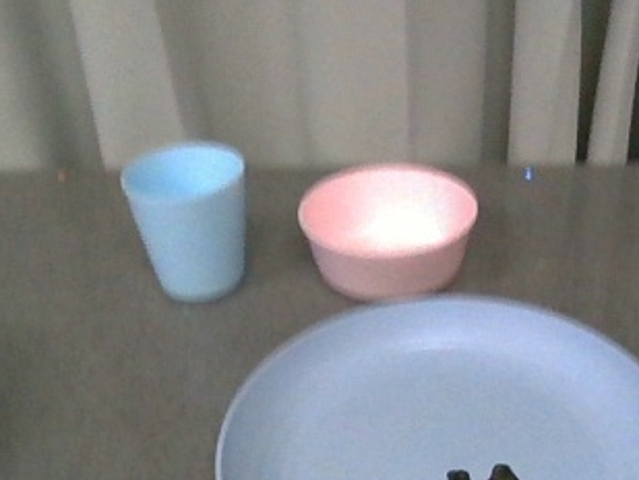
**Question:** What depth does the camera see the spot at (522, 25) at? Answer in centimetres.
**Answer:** Looks like 64.3 cm.

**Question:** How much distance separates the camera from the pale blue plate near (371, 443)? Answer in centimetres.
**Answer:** The depth is 41.3 cm.

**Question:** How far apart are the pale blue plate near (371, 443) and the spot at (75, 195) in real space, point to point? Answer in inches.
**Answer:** I'd say 15.3 in.

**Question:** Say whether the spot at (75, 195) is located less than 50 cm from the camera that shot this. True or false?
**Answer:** False

